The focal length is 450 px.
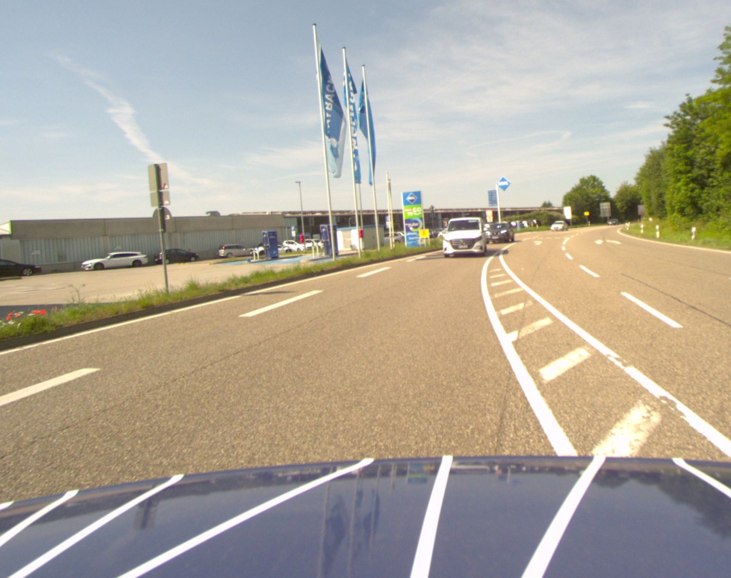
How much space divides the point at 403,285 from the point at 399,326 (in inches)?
192

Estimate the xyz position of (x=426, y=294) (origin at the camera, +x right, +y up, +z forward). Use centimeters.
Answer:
(157, -13, 1088)

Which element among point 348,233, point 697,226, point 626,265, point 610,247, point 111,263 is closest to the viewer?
point 626,265

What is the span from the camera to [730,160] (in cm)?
2329

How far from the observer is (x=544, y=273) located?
13637 mm

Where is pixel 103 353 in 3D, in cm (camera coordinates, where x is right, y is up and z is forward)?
(-361, -86, 744)

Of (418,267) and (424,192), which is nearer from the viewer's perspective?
(418,267)

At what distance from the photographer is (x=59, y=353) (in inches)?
300

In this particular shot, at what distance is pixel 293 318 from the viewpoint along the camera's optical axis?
29.4 ft

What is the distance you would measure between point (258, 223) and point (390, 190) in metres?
32.8

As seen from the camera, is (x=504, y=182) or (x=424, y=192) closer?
(x=424, y=192)

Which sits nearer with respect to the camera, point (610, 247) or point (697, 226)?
point (610, 247)

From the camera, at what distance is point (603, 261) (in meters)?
16.2

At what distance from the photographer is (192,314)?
10.2 metres

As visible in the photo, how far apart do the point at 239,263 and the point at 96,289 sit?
608 inches

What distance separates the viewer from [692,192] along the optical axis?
27.7 meters

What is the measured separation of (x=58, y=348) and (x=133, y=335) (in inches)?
37.6

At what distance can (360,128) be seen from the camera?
23832 millimetres

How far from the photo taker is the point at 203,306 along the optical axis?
1081 centimetres

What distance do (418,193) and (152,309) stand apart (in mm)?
21606

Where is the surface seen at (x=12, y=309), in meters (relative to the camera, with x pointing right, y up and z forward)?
(-11.18, -0.50, 17.33)

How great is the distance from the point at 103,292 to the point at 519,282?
17251mm

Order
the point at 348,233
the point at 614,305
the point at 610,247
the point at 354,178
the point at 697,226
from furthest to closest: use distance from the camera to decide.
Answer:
1. the point at 348,233
2. the point at 697,226
3. the point at 610,247
4. the point at 354,178
5. the point at 614,305
